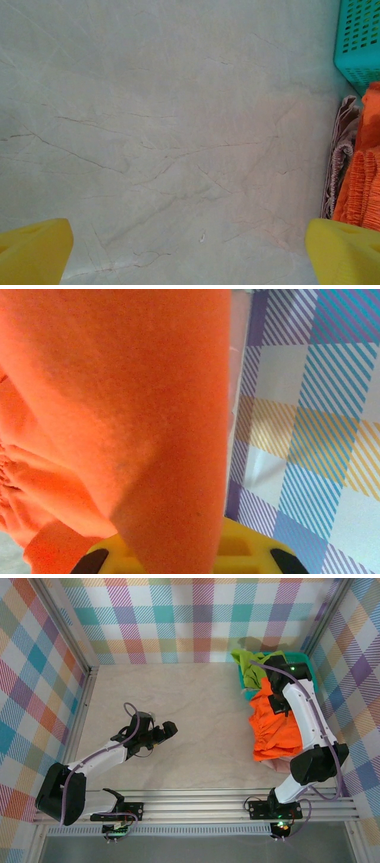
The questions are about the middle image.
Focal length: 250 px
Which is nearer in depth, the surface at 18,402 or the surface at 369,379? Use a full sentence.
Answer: Of the surface at 18,402 and the surface at 369,379, nearest the camera position is the surface at 18,402.
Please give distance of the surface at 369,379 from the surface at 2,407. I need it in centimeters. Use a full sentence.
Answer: The direct distance between the surface at 369,379 and the surface at 2,407 works out to 35.6 centimetres.
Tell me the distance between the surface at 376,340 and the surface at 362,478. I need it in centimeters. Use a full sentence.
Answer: Taking depth into account, the surface at 376,340 and the surface at 362,478 are 16.3 centimetres apart.
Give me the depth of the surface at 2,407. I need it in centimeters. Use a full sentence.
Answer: From where the picture was taken, the surface at 2,407 is about 14.4 centimetres away.
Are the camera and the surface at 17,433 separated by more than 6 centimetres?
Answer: yes
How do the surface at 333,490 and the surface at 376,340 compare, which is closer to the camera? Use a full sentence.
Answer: Measured from the camera, the closer of the surface at 333,490 and the surface at 376,340 is the surface at 376,340.
